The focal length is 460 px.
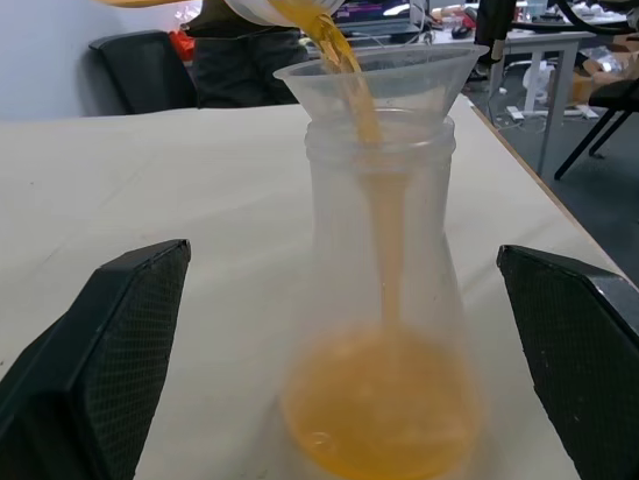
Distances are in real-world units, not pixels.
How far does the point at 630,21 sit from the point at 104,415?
0.348 m

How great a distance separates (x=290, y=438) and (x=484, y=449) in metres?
0.078

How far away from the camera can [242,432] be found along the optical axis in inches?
7.79

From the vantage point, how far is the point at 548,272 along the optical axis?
8.3 centimetres

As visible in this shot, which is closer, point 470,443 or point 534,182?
point 470,443

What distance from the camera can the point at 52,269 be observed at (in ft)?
1.087

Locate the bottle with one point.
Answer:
(380, 296)

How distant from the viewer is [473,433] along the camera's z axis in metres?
0.187

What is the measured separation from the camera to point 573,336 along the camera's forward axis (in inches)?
2.97

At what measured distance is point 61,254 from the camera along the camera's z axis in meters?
0.350

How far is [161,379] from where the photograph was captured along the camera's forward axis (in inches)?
3.24

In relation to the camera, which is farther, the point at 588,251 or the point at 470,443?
the point at 588,251

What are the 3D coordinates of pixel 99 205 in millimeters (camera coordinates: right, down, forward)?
(-208, -33, 427)

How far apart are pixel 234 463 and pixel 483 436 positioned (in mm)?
101

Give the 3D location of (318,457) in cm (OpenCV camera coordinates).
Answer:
(0.0, 8.8, 18.7)

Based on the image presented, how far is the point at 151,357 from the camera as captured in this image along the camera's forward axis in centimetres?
7.7

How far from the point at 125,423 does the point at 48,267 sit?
12.48 inches

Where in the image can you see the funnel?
(387, 70)
